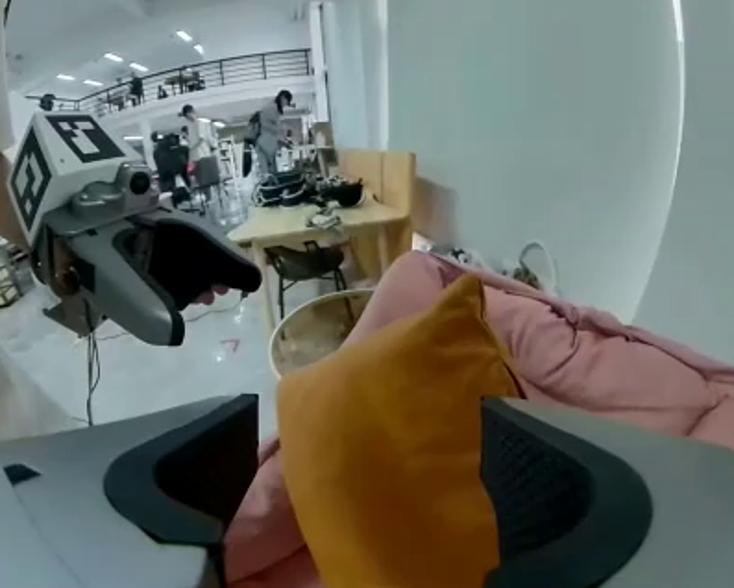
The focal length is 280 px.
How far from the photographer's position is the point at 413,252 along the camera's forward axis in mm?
508

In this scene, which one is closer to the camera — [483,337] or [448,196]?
[483,337]

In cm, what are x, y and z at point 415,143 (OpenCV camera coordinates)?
(28.3, -87.9, 147.3)

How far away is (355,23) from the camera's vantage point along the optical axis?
1440 mm

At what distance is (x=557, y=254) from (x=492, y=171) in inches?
15.87

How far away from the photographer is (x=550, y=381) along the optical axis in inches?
12.62

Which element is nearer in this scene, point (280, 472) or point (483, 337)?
point (483, 337)

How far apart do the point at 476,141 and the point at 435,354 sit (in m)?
1.088

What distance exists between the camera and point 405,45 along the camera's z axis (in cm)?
124.6

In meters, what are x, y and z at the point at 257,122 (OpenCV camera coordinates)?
(-1.217, -1.851, 2.605)

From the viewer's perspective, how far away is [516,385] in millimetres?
188

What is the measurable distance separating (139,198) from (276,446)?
1.407 feet

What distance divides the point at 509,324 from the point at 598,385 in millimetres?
141

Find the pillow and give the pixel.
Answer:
(383, 470)

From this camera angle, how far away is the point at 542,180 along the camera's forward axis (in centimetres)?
73.0

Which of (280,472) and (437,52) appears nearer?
(280,472)

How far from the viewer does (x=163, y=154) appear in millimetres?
2727

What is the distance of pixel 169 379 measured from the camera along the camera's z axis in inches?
54.92
